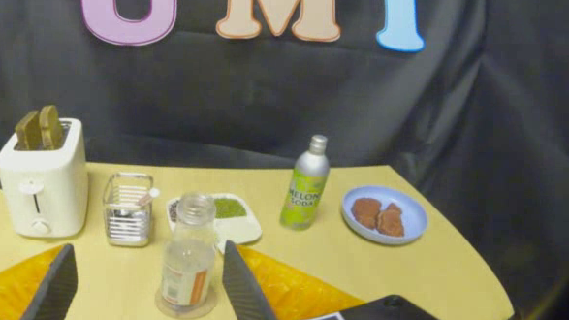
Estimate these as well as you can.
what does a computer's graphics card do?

It renders images and video for the display and can speed up parallel computations.

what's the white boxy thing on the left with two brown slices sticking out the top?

It's a toaster with bread in it.

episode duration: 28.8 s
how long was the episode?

28.8 s

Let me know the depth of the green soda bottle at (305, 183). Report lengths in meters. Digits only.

0.528

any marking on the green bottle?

Printed lettering, including "MELON"

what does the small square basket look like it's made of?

It looks like it's made of metal wire.

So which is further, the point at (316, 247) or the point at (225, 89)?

point at (225, 89)

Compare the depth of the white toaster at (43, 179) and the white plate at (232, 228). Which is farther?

white plate

